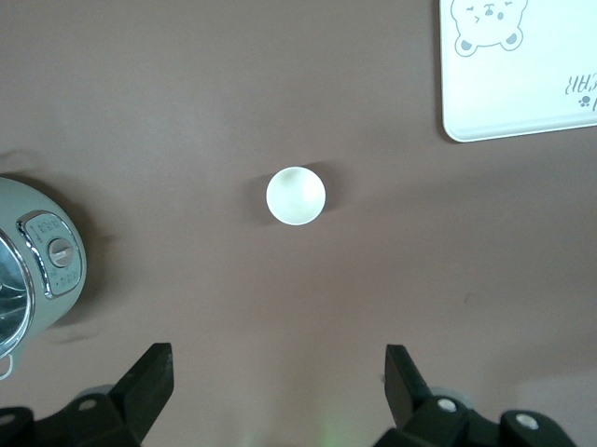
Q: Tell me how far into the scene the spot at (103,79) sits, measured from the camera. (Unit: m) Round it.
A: Roughly 0.51 meters.
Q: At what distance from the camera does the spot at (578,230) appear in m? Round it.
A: Roughly 0.57 meters.
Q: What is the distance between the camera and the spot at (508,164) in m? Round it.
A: Roughly 0.54 meters.
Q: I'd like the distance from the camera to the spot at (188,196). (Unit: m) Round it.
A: Roughly 0.56 meters.
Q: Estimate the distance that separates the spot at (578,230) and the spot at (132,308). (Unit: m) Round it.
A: Roughly 0.74 meters.
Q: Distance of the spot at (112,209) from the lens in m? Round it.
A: Roughly 0.56 meters.
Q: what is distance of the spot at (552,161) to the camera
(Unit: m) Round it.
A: Roughly 0.54 meters.
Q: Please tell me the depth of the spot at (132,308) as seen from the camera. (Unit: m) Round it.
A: Roughly 0.61 meters.
